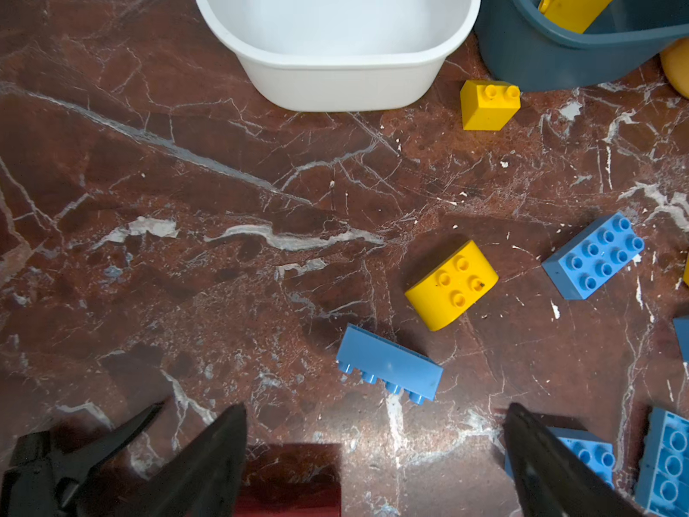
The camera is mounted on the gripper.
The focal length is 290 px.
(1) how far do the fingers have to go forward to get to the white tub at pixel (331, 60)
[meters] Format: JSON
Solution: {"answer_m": 0.125}
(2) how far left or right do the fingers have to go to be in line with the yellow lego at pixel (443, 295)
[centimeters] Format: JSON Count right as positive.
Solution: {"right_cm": 4.9}
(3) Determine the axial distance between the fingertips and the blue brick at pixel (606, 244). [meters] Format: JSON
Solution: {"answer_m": 0.129}
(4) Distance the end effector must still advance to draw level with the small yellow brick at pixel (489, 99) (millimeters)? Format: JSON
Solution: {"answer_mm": 165}
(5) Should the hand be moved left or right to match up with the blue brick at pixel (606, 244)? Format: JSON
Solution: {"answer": "right"}
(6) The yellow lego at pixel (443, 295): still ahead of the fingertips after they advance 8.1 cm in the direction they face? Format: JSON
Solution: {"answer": true}
